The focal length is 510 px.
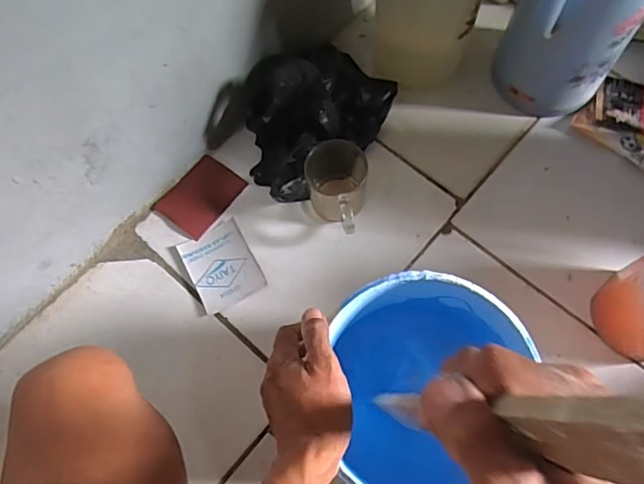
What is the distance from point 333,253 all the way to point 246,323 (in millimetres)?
132

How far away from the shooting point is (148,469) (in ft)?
1.22

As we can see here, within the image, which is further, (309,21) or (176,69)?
(309,21)

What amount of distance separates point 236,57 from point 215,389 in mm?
387

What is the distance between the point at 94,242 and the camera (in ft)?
2.06

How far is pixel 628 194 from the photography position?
1.988 ft

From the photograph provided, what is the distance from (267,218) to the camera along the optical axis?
63.6cm

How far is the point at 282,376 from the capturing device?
1.253 feet

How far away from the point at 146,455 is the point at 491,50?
61.0 cm

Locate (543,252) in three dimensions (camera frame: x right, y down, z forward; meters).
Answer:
(0.263, 0.012, 0.605)

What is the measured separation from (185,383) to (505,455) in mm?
456

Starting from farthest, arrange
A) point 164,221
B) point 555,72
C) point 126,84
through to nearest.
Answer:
1. point 164,221
2. point 555,72
3. point 126,84

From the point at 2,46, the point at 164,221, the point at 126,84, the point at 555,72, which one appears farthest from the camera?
the point at 164,221

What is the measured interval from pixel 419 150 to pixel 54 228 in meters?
0.44

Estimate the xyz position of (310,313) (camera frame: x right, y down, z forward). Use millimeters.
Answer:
(-10, 58, 416)

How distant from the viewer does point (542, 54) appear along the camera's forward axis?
0.55 meters

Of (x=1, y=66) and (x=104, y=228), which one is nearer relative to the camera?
(x=1, y=66)

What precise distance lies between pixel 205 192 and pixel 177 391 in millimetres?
243

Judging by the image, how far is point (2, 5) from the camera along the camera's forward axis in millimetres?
376

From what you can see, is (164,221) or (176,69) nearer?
(176,69)

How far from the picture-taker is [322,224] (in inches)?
24.85

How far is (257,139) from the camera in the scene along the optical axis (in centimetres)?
67.7

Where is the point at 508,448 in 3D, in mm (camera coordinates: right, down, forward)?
(67, 74, 183)
